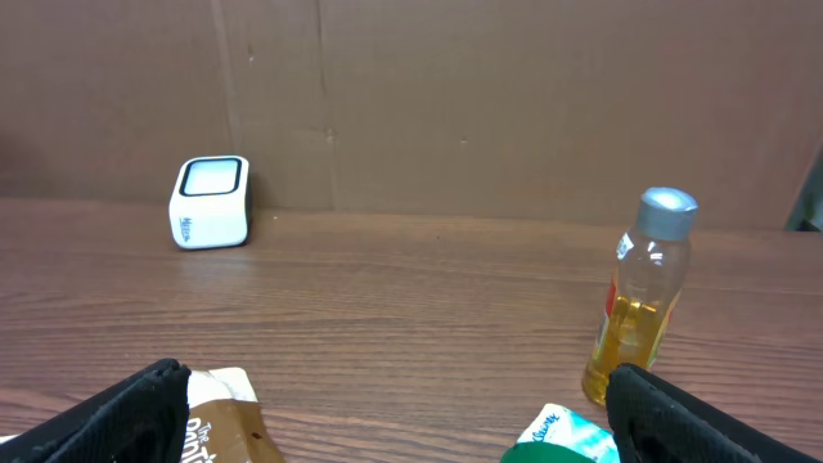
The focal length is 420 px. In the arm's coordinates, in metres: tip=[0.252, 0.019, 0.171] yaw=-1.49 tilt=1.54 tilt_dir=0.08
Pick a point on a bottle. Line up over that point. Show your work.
Bottle: pixel (652, 246)
Going straight down, the gripper lands: below the image
Error right in the image ≈ 0.156 m
Error up in the image ≈ 0.163 m
Image right, in the arm's axes = (cos(yaw), sin(yaw)) = (cos(-1.49), sin(-1.49)) = (0.081, -0.997)
Image up, in the arm's axes = (-sin(yaw), cos(yaw)) = (0.997, 0.081)
Move = error right · image right + error up · image up = 0.156 · (0.081, -0.997) + 0.163 · (0.997, 0.081) = (0.175, -0.142) m
Target = tip + move = (0.252, 0.019) + (0.175, -0.142) = (0.427, -0.123) m
Length of the move = √(0.175² + (-0.142)²) = 0.225 m
Lined up to begin with (within 0.02 m)? 0.225 ≥ 0.02, so no
